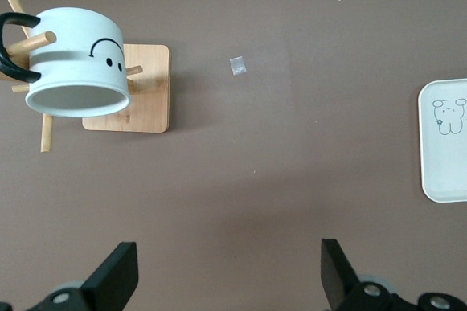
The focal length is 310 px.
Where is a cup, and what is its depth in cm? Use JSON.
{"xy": [75, 77], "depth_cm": 28.4}
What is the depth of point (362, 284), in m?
0.109
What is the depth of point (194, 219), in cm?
58.6
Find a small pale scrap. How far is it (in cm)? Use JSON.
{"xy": [236, 62], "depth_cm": 56.9}
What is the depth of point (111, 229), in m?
0.595
